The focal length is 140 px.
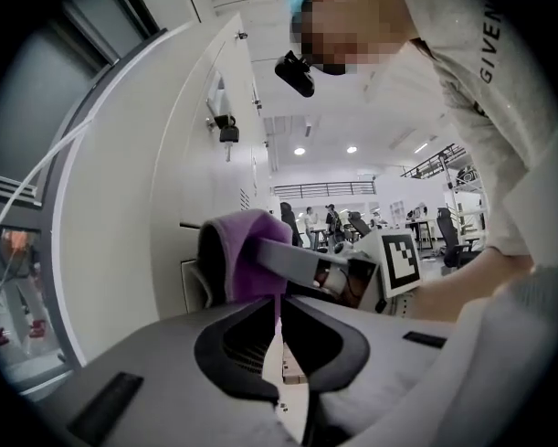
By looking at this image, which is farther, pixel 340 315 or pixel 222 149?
pixel 222 149

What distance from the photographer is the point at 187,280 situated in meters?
0.103

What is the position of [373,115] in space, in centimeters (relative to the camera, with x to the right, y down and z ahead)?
(152.3, -173.3, 161.1)

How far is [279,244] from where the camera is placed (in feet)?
0.433

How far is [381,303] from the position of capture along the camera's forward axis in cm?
10.3

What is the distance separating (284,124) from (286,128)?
15.9 cm

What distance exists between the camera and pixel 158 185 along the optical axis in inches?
3.18

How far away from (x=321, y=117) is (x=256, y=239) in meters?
5.632

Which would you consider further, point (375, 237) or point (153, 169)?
point (375, 237)

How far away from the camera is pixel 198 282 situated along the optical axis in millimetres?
117

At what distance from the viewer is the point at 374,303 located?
4.09 inches

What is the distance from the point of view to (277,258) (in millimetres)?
131

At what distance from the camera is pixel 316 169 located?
19.012 feet

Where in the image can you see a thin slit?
(279,320)

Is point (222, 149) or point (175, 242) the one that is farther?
point (222, 149)

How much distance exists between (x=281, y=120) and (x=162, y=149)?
5626 mm

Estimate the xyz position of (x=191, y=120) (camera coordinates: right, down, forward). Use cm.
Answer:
(-9.5, -11.3, 11.4)

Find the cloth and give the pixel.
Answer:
(250, 256)

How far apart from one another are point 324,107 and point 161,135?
233.9 centimetres
